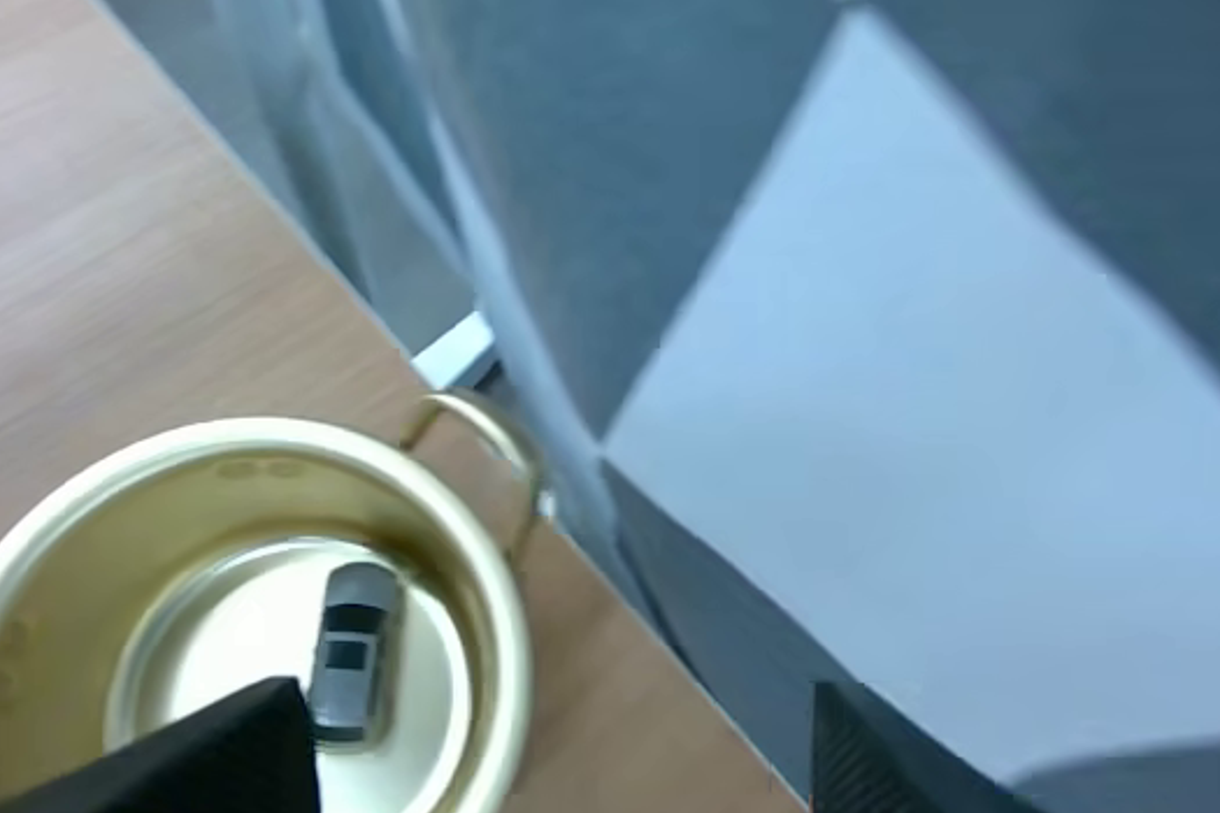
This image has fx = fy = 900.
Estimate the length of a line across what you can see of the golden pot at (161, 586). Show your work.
Physical size ≈ 16.8 cm
Edge pixels: (33, 510), (508, 784)
Size in the image = √((508 − 33)² + (784 − 510)²) = 548 px
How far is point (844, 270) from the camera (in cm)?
19.7
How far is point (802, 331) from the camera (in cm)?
21.5
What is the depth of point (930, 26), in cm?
15.3
